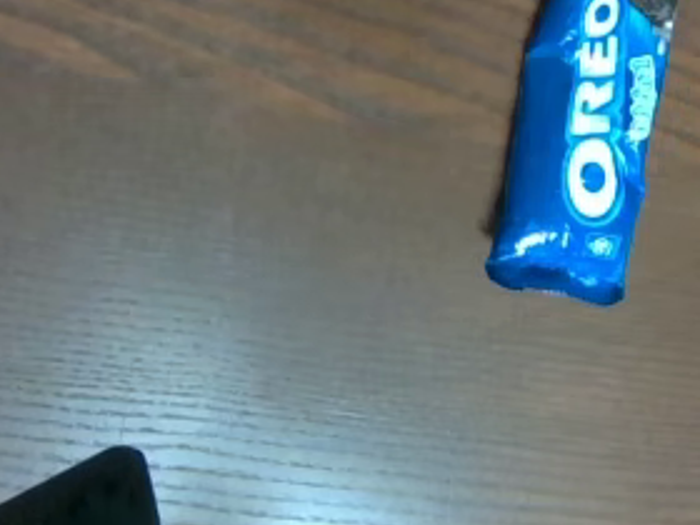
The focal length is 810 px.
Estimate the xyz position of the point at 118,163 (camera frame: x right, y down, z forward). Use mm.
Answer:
(-81, -36, 317)

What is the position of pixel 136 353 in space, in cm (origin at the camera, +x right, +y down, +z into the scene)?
(-7.6, 3.3, 32.8)

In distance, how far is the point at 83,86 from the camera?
312 millimetres

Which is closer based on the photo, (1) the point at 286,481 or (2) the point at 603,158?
(2) the point at 603,158

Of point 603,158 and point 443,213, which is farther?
point 443,213

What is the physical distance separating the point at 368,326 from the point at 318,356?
0.022 metres

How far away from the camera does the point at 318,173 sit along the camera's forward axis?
0.321 m

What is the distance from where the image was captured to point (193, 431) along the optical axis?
333 mm

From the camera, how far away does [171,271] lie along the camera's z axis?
0.324 m

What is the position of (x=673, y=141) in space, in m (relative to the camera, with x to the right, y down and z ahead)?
(0.138, -0.052, 0.327)

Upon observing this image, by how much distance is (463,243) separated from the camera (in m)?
0.329

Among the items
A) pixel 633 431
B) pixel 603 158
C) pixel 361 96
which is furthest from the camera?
pixel 633 431

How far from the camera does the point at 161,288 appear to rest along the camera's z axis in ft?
1.065

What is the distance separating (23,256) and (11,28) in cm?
8.0

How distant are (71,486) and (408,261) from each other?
0.802 ft

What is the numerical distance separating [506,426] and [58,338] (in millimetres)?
174

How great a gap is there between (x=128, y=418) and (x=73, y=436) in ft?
0.063

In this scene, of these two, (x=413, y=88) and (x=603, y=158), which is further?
(x=413, y=88)

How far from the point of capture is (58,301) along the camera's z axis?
0.323 meters

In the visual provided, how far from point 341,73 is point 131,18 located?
7.5 centimetres

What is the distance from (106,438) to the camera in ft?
1.090

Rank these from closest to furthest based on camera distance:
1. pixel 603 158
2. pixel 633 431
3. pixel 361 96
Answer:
pixel 603 158 < pixel 361 96 < pixel 633 431

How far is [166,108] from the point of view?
31.5 cm
